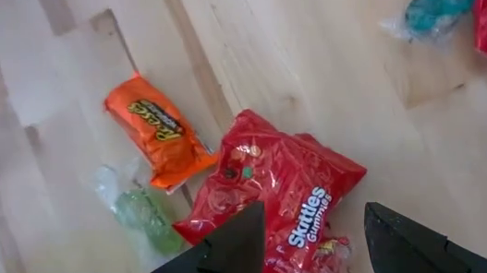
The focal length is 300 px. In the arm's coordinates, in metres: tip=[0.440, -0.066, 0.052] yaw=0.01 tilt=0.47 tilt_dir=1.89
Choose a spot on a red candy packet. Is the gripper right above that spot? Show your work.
Red candy packet: pixel (279, 170)
Going straight down, the gripper lands at: (321, 209)
Offset right in the picture ≈ -0.021 m
Offset up in the picture ≈ 0.019 m
Picture right, in the arm's axes = (cos(yaw), sin(yaw)) = (cos(0.01), sin(0.01)) = (1.000, 0.010)
Picture up, in the arm's axes = (-sin(yaw), cos(yaw)) = (-0.010, 1.000)
Move = offset right × picture right + offset up × picture up = -0.021 × (1.000, 0.010) + 0.019 × (-0.010, 1.000) = (-0.021, 0.019) m
New position = tip + move = (0.440, -0.066) + (-0.021, 0.019) = (0.419, -0.047) m
Length of the move = √((-0.021)² + 0.019²) = 0.028 m
Lined up (within 0.02 m)? 0.028 ≥ 0.02, so no
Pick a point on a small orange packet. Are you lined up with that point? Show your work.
Small orange packet: pixel (152, 121)
Going straight down, the gripper lands at: (321, 209)
Offset right in the picture ≈ -0.094 m
Offset up in the picture ≈ 0.048 m
Picture right, in the arm's axes = (cos(yaw), sin(yaw)) = (cos(0.01), sin(0.01)) = (1.000, 0.010)
Picture up, in the arm's axes = (-sin(yaw), cos(yaw)) = (-0.010, 1.000)
Move = offset right × picture right + offset up × picture up = -0.094 × (1.000, 0.010) + 0.048 × (-0.010, 1.000) = (-0.094, 0.047) m
New position = tip + move = (0.440, -0.066) + (-0.094, 0.047) = (0.346, -0.019) m
Length of the move = √((-0.094)² + 0.047²) = 0.105 m
Lined up (within 0.02 m)? 0.105 ≥ 0.02, so no
